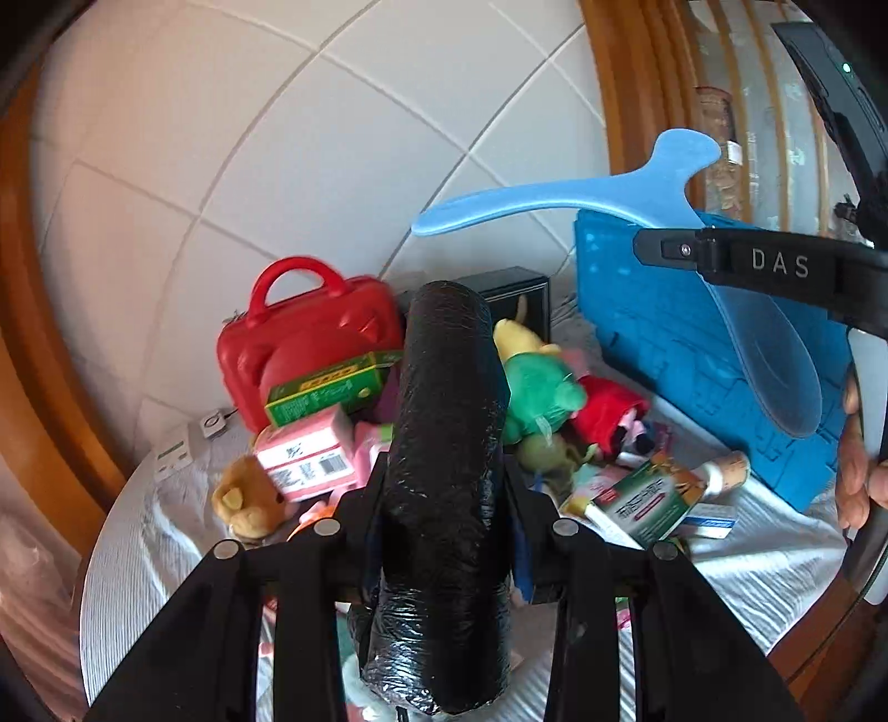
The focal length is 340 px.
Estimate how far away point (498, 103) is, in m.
0.616
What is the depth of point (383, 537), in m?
0.082
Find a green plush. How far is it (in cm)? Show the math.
Location: (547, 394)
Edge pixels: (544, 435), (545, 354)
Apparent size = √((545 − 544)² + (435 − 354)²) = 81 px
Actual size ≈ 10.6 cm
Depth = focal length × actual size / apparent size = 340 × 10.6 / 81 = 44.5 cm
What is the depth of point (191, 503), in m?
0.442
